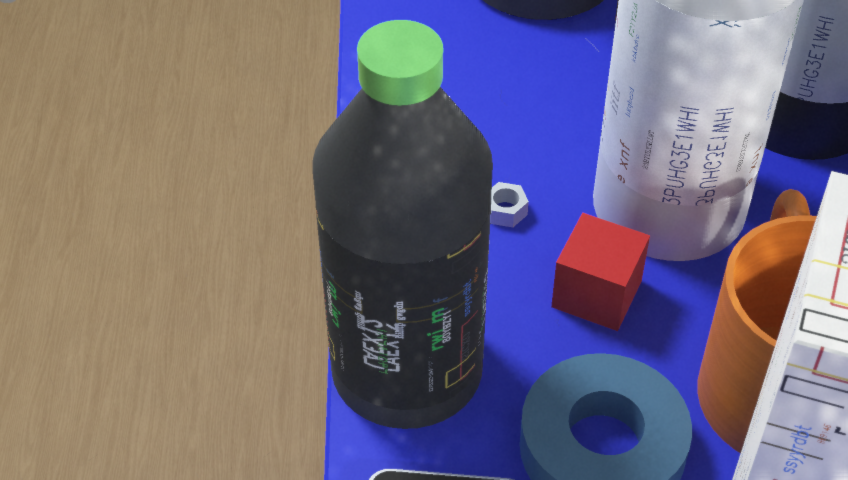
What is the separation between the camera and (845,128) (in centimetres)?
69.4

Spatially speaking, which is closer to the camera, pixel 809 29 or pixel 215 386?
pixel 809 29

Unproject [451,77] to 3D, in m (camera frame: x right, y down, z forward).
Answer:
(0.015, -0.088, 0.749)

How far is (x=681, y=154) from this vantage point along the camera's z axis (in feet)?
2.004

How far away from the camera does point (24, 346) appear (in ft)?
4.984

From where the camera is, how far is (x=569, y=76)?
0.750m

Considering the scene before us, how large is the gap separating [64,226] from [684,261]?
1.111 meters

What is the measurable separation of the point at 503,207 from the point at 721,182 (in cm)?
10.8

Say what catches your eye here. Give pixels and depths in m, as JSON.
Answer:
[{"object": "bottle", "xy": [404, 235], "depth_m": 0.506}]

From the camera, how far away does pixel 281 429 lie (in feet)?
4.753

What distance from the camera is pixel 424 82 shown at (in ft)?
1.568

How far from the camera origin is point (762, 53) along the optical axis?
0.570 meters

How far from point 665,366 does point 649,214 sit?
0.072m

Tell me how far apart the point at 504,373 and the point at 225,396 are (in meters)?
0.894

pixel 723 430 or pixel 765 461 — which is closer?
pixel 765 461

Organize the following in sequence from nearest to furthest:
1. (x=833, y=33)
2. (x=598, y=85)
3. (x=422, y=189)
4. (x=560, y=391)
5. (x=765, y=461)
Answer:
(x=765, y=461), (x=422, y=189), (x=560, y=391), (x=833, y=33), (x=598, y=85)

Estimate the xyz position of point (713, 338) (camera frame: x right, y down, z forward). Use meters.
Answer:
(0.122, 0.041, 0.582)

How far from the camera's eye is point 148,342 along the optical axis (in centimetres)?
152.2
